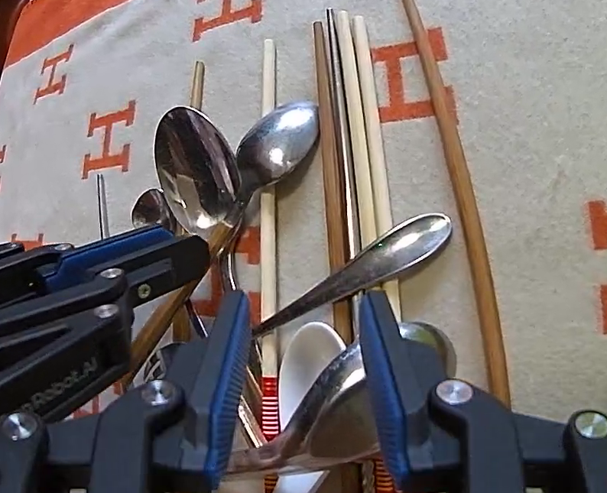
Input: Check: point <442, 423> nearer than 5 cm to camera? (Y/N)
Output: N
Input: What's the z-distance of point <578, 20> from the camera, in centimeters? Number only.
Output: 14.2
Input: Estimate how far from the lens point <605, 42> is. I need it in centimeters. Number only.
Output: 13.6
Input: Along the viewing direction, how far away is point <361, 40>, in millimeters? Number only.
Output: 183
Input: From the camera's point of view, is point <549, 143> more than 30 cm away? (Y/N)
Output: N
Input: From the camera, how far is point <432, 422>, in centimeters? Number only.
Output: 7.8
